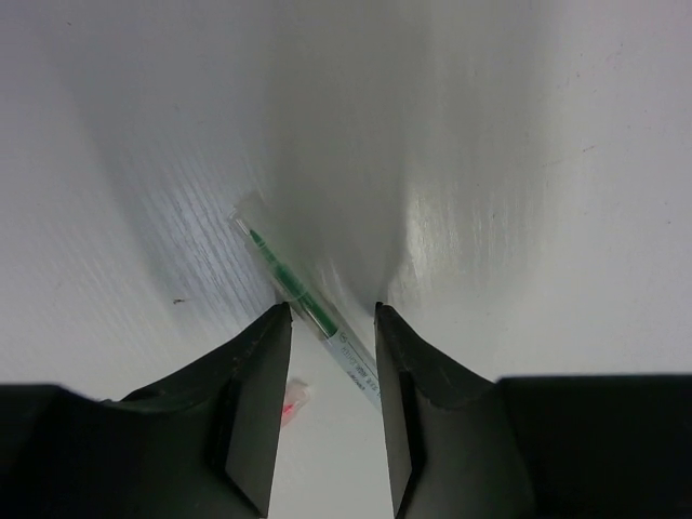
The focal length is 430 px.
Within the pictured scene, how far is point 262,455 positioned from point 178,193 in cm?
7.6

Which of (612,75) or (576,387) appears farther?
(612,75)

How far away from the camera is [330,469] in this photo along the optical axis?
0.203m

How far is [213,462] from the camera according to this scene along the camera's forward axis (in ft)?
0.218

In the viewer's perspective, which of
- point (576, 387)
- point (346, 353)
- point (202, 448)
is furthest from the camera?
point (346, 353)

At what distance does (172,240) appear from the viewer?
13.1 cm

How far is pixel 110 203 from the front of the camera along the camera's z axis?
12.3 cm

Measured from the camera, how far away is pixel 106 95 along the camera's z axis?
0.108m

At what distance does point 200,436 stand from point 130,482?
13mm

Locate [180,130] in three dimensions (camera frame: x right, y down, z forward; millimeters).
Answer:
(-46, -35, 114)

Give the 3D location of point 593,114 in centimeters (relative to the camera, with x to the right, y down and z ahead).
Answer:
(6.9, -4.1, 11.9)

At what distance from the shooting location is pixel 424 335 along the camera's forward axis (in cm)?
16.0

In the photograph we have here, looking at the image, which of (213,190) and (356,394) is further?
(356,394)

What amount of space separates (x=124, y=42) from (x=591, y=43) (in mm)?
118

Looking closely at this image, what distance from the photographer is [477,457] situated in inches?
1.73

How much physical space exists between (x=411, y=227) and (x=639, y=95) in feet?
0.240

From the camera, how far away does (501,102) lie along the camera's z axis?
116 millimetres
